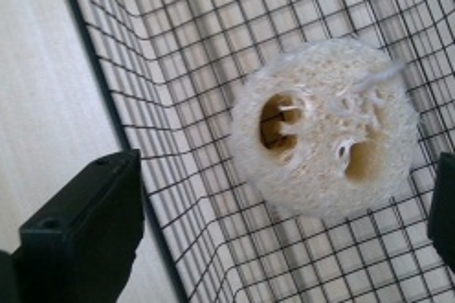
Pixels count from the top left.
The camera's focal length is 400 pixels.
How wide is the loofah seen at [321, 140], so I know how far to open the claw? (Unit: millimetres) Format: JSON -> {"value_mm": 59}
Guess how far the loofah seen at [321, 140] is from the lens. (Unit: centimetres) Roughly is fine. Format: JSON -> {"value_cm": 13}
